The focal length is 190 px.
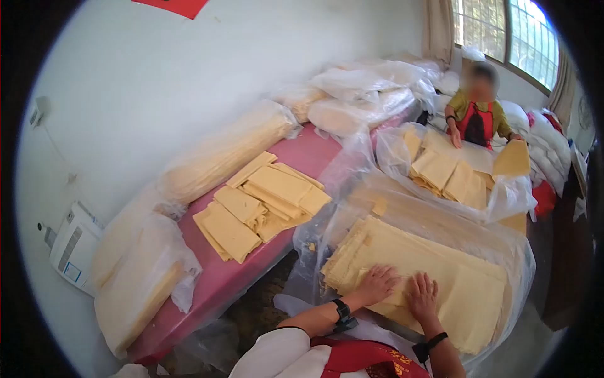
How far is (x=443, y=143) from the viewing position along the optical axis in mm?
935

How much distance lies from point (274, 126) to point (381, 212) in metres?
0.658

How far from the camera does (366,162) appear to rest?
0.763 meters

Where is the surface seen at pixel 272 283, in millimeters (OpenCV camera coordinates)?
(-227, 589, 1123)

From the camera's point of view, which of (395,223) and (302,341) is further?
(395,223)

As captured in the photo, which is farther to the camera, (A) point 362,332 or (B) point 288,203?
(B) point 288,203

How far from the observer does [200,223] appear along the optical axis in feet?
2.251

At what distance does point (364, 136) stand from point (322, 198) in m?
0.327

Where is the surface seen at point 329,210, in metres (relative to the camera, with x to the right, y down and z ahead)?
(0.084, 0.074, 0.773)

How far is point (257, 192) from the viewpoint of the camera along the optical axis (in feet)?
2.361

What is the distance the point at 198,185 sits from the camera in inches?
30.78

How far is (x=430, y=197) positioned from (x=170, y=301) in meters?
1.144

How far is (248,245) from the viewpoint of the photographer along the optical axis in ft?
1.987

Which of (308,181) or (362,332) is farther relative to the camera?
(308,181)

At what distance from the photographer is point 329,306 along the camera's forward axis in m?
0.440

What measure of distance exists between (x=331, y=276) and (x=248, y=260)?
290 millimetres

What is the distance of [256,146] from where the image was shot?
2.949 feet

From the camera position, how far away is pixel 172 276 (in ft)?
1.596

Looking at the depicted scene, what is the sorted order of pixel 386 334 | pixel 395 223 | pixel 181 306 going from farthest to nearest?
pixel 395 223
pixel 181 306
pixel 386 334

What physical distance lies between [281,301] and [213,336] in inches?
21.29

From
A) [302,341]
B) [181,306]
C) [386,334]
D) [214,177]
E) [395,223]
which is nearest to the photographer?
[302,341]

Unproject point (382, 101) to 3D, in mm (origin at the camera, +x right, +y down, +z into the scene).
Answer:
(411, -499, 929)

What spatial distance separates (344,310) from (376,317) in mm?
184
